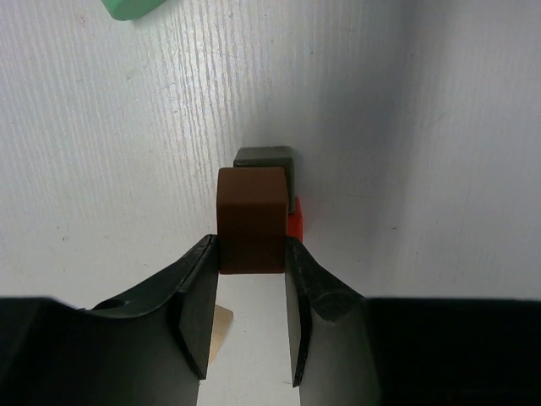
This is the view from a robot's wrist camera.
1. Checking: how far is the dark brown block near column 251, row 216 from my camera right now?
0.139 m
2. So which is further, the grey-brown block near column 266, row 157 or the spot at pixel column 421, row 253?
the spot at pixel column 421, row 253
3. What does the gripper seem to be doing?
It seems to be picking up or placing a block near other blocks.
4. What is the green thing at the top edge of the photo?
Part of a green block or cylinder
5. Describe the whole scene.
A black two-fingered gripper holds a brown block over a pale, finely lined surface. A dark grey-green block and a red object are partly hidden behind it. A tan piece shows between the fingers, and part of a green object is at the top edge.
